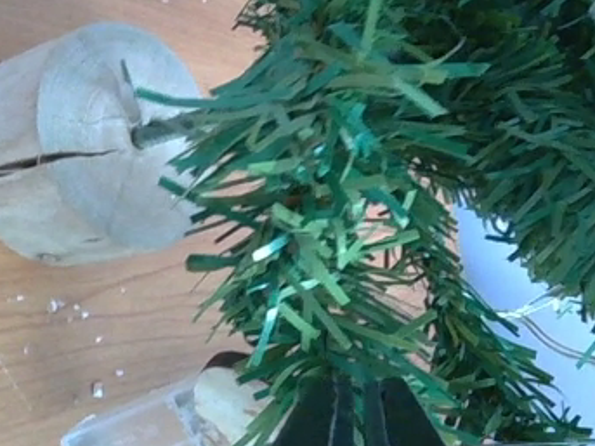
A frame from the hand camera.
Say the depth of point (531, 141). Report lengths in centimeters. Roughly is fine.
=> Around 14 cm.
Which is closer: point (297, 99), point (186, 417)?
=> Point (297, 99).
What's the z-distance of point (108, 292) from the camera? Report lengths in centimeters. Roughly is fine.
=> Around 32 cm.
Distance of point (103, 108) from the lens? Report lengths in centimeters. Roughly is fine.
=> Around 26 cm.
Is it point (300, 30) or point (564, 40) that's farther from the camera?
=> Point (564, 40).
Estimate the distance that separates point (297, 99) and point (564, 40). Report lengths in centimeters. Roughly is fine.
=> Around 9 cm.
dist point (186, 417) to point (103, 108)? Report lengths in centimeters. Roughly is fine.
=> Around 12 cm.
